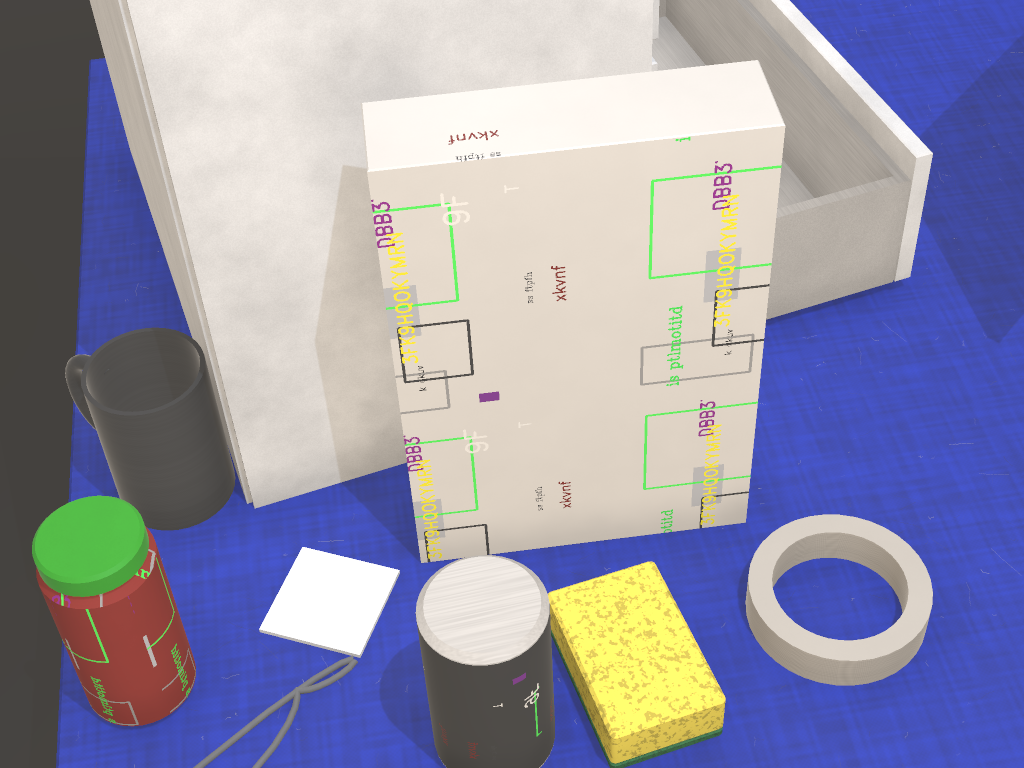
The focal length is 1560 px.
[INFO] the tile at <330, 602> z-depth: 918 millimeters
[INFO] straight-line distance the can at <488, 663> to the jar at <114, 609>: 195 millimeters
[INFO] depth to the jar at <114, 609>: 789 millimeters
[INFO] the can at <488, 663>-the spot at <17, 751> closer to camera: the can at <488, 663>
[INFO] front-most of the mug at <161, 442>, the spot at <958, 290>: the mug at <161, 442>
[INFO] estimated depth of the spot at <167, 485>: 936 millimeters
[INFO] measured depth of the spot at <907, 552>: 899 millimeters
